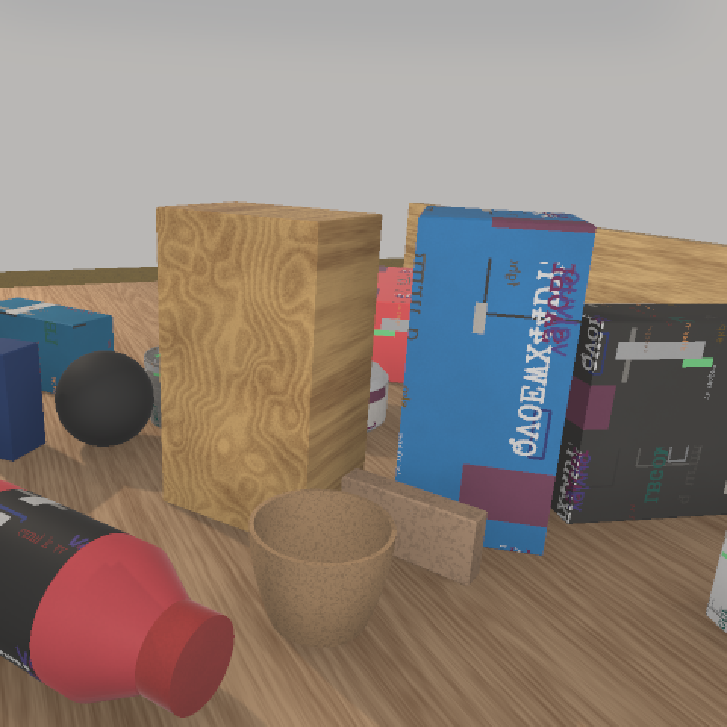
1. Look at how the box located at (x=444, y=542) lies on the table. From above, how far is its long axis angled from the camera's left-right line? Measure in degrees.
31
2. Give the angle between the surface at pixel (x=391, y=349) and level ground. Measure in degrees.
90
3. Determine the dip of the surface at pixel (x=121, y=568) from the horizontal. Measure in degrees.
30
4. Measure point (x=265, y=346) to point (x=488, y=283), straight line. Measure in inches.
3.8
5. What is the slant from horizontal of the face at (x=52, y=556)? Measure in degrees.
24
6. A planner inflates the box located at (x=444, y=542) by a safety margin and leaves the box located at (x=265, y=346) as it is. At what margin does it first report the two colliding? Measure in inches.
0.2
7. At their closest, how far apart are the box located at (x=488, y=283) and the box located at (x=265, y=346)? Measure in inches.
0.7
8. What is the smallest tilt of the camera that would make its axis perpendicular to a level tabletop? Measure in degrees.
73
